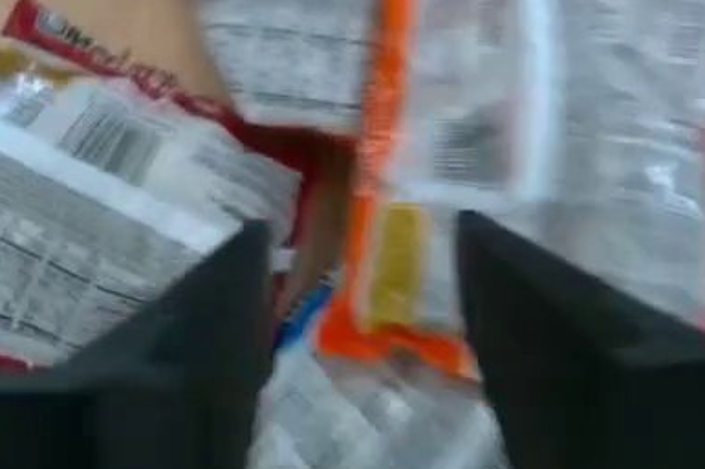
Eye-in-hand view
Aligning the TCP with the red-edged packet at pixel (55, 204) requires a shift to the left.
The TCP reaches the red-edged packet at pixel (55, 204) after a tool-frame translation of 8.7 cm to the left, 2.5 cm down and 7.3 cm forward.
